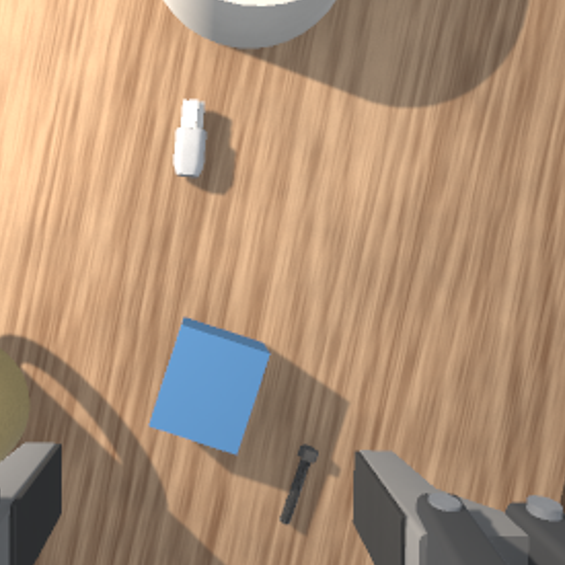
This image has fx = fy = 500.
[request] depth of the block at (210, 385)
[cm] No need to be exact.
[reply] 25cm
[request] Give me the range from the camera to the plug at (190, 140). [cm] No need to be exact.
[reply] 25cm
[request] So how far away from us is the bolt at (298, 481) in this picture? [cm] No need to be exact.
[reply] 28cm
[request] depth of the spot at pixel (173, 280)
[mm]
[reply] 266mm
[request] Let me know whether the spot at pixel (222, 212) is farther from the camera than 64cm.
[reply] no
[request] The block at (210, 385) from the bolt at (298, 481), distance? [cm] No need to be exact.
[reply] 8cm
